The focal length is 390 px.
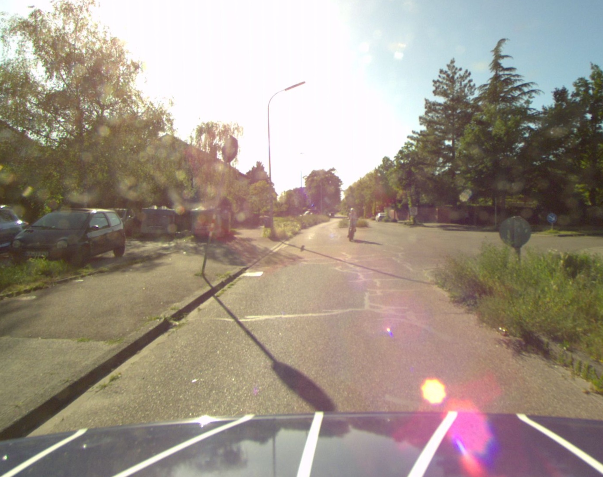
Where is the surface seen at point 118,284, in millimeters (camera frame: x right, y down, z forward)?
(-3851, 944, 8610)

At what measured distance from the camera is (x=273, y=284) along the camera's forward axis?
9.38 meters

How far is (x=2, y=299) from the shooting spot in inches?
270

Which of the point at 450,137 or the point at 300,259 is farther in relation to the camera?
the point at 450,137

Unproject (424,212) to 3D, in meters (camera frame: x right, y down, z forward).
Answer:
(16.81, -3.53, 52.73)

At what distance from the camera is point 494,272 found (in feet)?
20.6

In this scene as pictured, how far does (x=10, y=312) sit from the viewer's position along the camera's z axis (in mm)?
6432

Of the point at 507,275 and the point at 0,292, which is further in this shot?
the point at 0,292

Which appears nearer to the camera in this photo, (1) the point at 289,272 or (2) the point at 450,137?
(1) the point at 289,272

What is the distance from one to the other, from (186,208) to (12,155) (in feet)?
31.0

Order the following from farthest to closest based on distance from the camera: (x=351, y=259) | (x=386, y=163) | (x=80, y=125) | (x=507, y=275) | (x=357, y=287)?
(x=386, y=163)
(x=80, y=125)
(x=351, y=259)
(x=357, y=287)
(x=507, y=275)

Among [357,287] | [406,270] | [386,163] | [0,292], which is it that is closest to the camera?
[0,292]

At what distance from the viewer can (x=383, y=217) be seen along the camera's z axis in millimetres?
64385

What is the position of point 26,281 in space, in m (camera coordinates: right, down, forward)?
(-5.30, 0.80, 7.97)

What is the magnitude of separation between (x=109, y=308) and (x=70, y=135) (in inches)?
735

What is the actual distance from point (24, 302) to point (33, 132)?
2091 cm

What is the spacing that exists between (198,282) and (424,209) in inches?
1886

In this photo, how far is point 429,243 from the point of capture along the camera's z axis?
2045 cm

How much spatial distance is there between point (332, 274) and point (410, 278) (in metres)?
2.03

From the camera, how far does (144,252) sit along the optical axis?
47.6ft

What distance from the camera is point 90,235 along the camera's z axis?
401 inches

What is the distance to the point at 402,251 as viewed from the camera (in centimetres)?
1614

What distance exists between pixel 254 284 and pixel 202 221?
12040mm
